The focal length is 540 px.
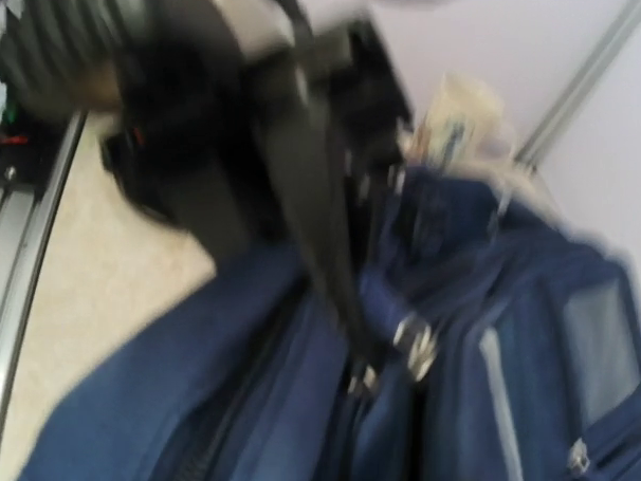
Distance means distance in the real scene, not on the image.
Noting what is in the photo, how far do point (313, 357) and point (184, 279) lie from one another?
37.5cm

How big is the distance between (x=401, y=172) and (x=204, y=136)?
74 mm

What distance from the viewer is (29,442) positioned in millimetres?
326

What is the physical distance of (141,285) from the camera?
0.452 meters

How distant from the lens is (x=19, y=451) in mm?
319

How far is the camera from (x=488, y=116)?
65.5cm

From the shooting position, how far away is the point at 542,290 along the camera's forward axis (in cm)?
27.6

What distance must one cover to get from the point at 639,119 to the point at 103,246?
75.0 centimetres

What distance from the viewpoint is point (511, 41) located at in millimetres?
782

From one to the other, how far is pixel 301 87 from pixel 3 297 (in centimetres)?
35.5

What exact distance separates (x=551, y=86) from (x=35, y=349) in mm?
849

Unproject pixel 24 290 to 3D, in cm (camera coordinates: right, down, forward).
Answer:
(-24.0, 4.1, 40.3)

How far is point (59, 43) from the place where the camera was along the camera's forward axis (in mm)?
88

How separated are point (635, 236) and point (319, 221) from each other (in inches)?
28.87

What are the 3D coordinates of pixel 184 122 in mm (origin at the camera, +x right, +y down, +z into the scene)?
(-40, -35, 154)

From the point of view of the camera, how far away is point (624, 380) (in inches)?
11.94

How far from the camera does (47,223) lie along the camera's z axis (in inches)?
17.99

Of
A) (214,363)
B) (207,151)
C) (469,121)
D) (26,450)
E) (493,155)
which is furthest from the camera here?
(493,155)

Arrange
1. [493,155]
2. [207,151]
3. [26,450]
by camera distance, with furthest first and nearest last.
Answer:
[493,155] → [26,450] → [207,151]

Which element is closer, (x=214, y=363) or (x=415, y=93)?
(x=214, y=363)

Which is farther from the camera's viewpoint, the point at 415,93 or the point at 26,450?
the point at 415,93

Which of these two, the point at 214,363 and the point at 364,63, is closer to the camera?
the point at 214,363

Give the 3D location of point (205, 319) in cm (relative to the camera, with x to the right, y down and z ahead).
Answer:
(-2.7, 1.8, 12.3)
